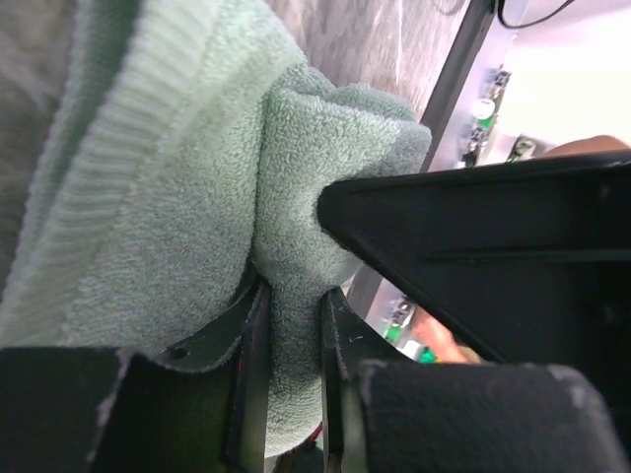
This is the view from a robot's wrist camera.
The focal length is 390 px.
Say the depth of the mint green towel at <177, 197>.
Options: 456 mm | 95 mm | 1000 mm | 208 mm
95 mm
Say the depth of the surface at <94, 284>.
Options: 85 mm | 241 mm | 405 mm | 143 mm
85 mm
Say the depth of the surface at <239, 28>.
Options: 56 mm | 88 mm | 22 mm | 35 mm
88 mm
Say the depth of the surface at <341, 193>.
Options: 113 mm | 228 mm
113 mm
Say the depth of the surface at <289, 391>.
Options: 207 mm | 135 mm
135 mm
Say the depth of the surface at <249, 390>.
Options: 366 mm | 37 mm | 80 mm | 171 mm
80 mm
